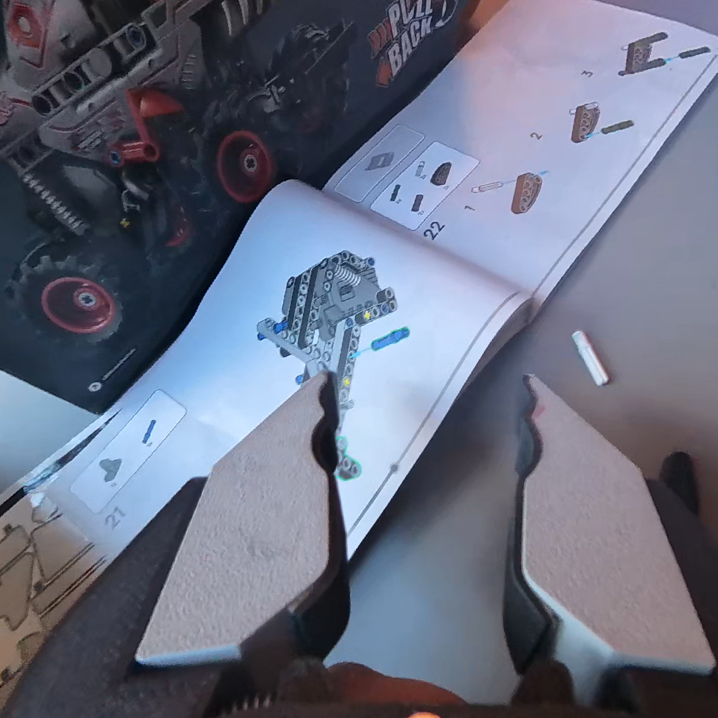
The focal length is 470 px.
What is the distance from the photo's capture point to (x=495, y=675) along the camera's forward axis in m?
0.14

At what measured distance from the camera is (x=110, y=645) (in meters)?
0.06

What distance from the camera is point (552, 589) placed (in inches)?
2.45

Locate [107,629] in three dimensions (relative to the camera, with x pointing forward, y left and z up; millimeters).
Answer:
(66, 34, -38)

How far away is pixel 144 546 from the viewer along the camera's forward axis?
0.08 metres

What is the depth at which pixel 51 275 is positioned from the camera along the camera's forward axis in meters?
0.18

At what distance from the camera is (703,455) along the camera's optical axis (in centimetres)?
14.9

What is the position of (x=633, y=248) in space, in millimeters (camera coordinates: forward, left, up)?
(196, -122, 48)

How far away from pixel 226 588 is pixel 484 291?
0.449 ft

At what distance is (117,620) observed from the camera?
0.07 m

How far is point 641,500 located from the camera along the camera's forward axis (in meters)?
0.08

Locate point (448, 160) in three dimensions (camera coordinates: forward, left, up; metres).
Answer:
(0.243, -0.048, 0.096)

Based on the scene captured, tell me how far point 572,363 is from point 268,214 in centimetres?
14.5

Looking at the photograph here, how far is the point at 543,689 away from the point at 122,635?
57 millimetres

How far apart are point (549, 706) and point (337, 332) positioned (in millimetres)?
155

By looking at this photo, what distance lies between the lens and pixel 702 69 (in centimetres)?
23.1
